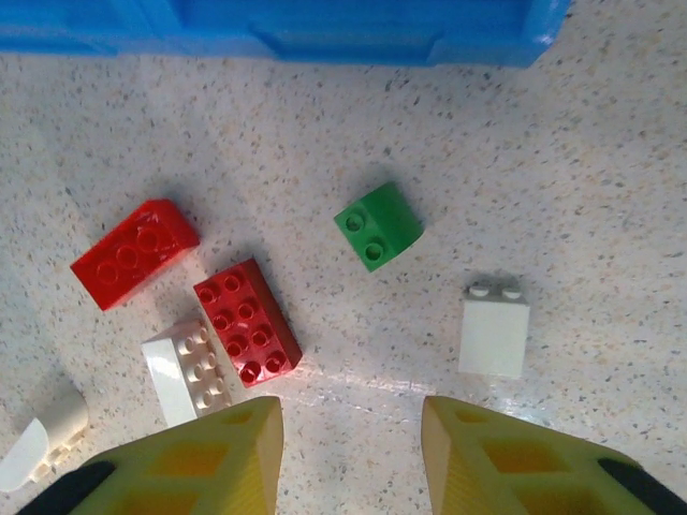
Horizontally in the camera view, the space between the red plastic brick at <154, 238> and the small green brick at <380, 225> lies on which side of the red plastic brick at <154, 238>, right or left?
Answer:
Right.
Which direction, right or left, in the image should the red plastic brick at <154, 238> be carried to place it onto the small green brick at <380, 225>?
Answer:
Right.
